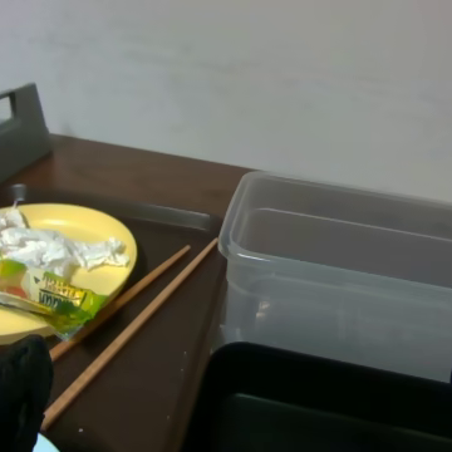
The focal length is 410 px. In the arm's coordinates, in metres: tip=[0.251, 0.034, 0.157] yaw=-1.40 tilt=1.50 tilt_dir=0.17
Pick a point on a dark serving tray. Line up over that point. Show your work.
Dark serving tray: pixel (128, 409)
Where the gripper would land: below the picture
Offset right in the picture ≈ -0.064 m
Offset up in the picture ≈ 0.100 m
Picture right, in the arm's axes = (cos(yaw), sin(yaw)) = (cos(-1.40), sin(-1.40)) = (0.170, -0.985)
Picture up, in the arm's axes = (-sin(yaw), cos(yaw)) = (0.985, 0.170)
Move = offset right × picture right + offset up × picture up = -0.064 × (0.170, -0.985) + 0.100 × (0.985, 0.170) = (0.088, 0.080) m
Target = tip + move = (0.251, 0.034) + (0.088, 0.080) = (0.339, 0.114) m
Distance to move = √(0.088² + 0.080²) = 0.119 m
Already lined up (within 0.02 m)? 0.119 ≥ 0.02, so no
